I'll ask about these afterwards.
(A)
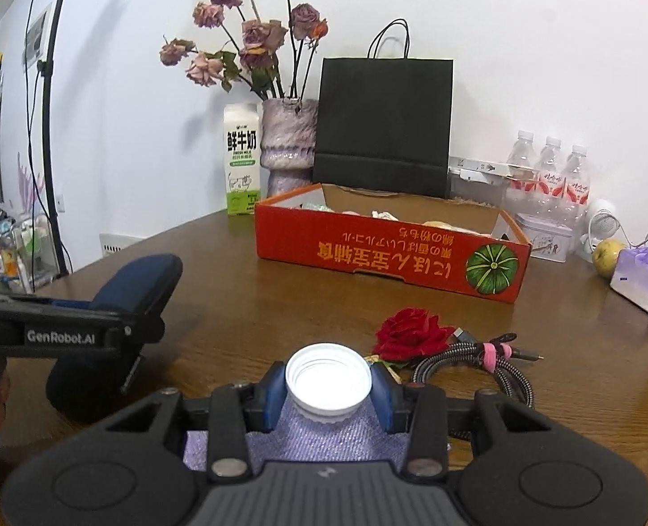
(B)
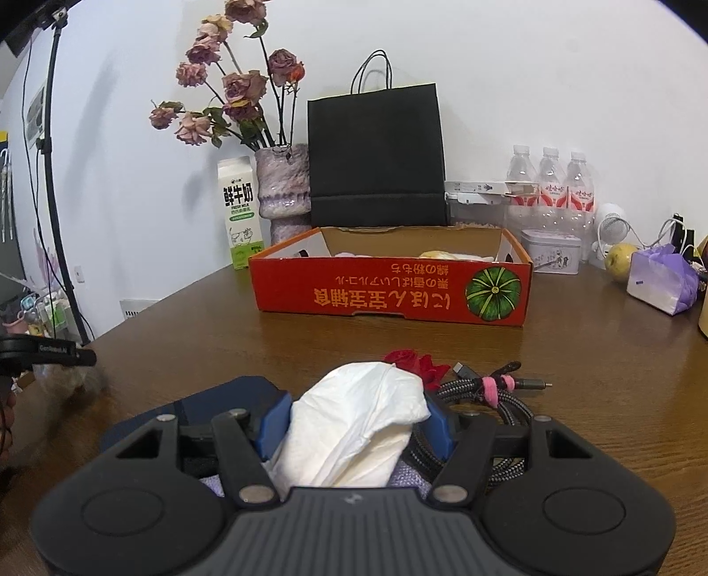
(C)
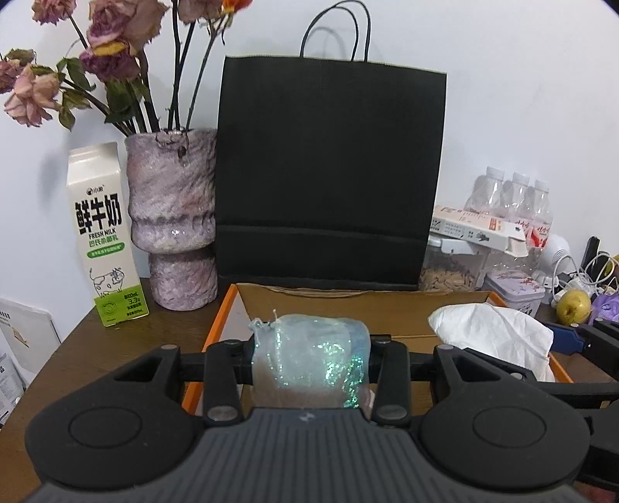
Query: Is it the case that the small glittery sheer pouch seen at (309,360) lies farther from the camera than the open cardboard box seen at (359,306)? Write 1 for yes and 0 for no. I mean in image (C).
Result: 0
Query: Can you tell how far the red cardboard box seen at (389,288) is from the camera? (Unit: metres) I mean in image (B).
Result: 0.346 metres.
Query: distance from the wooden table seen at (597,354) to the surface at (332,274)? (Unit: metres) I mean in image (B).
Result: I get 0.292 metres.
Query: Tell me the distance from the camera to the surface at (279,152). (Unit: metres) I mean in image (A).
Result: Maybe 0.630 metres.
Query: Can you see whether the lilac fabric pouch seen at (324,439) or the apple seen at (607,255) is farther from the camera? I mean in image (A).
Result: The apple is the more distant one.
